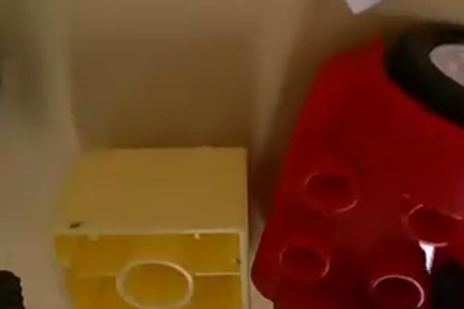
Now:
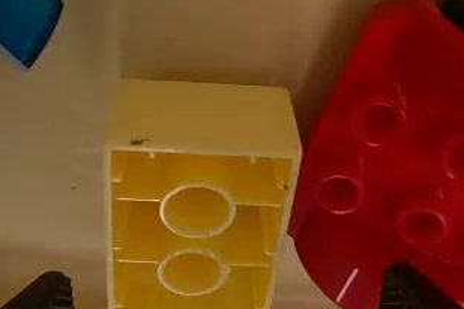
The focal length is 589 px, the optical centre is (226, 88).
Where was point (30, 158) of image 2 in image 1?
[5, 227]
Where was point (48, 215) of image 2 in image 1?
[33, 279]
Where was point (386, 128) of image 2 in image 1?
[342, 192]
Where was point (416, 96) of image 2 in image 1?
[368, 158]
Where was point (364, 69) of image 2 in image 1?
[313, 130]
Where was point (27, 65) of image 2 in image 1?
out of view
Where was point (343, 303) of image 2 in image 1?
out of view
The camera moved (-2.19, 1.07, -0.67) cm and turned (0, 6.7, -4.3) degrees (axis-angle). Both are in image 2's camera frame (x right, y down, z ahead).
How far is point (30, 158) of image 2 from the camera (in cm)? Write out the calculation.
Same point in image 1: (5, 227)
Lens distortion: small
Without the rotation = (5, 227) rotated by (0, -6.7, 4.3) degrees = (-88, 214)
Shift in x = -88 - 30 = -118 px
Pixels from centre = -88 - 226 = -314 px
Depth = (focal length · move right - pixels from centre · move ahead) / shift = (589 · (-2.19) - (-314) · (-0.67)) / (-118) = (-1289.91 - 210.38) / (-118) = -1500.29 / (-118) = 12.7 cm
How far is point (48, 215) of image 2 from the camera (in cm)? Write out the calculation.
Same point in image 1: (33, 279)
Lens distortion: small
Without the rotation = (33, 279) rotated by (0, -6.7, 4.3) degrees = (-61, 270)
Shift in x = -61 - 48 = -109 px
Pixels from centre = -61 - 226 = -287 px
Depth = (focal length · move right - pixels from centre · move ahead) / shift = (589 · (-2.19) - (-287) · (-0.67)) / (-109) = (-1289.91 - 192.29) / (-109) = -1482.2 / (-109) = 13.6 cm
